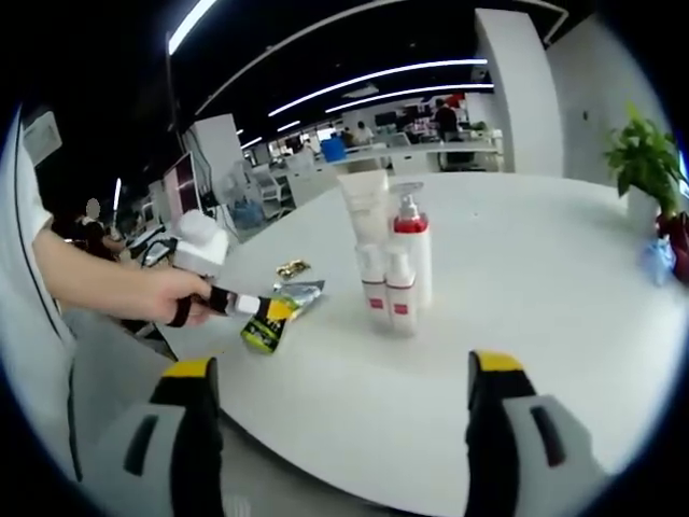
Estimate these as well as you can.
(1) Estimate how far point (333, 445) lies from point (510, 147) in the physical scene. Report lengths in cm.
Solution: 288.8 cm
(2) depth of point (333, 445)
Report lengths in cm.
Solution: 15.7 cm
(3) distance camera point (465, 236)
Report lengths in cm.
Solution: 42.4 cm
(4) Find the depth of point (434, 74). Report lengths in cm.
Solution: 371.4 cm
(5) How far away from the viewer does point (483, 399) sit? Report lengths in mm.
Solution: 61 mm
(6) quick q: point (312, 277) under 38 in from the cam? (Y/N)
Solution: Y
